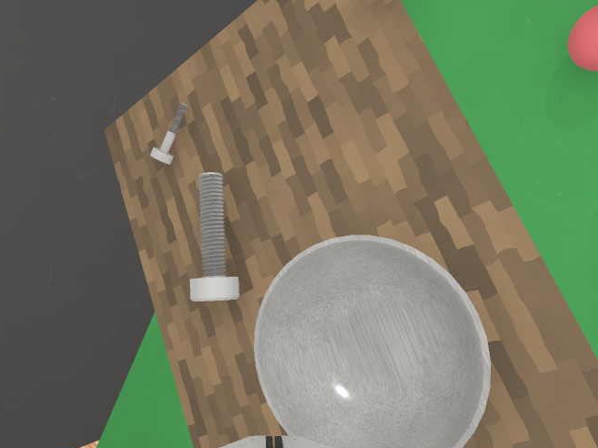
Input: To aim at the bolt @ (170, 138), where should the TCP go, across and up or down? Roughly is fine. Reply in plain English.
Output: Aligning the claw with the bolt @ (170, 138) in the gripper's own frame takes 85mm to the left and 161mm up.
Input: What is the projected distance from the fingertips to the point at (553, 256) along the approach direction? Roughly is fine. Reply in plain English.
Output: The gripper's remaining advance to be level with the point at (553, 256) is 111mm.
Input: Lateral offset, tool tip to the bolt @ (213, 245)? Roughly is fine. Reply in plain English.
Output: Relative to the jaws, the side-to-side position of the bolt @ (213, 245) is 41mm to the left.
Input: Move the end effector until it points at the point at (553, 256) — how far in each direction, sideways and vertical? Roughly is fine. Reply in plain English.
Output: For the TCP to aim directly at the point at (553, 256), the required in-plane correction is 162mm to the right and 56mm up.
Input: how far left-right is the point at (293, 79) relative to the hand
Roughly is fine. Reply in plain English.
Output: The left/right gap between the gripper fingers and the point at (293, 79) measures 22mm to the right.
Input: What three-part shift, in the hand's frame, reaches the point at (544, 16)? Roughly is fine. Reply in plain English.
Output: To bring the fingertips to the point at (544, 16), the gripper must move 163mm to the right, 198mm up and 117mm forward.
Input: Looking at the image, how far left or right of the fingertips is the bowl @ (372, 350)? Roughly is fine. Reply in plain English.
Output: The lateral shift required before the jaws line up with the bowl is 71mm to the right.
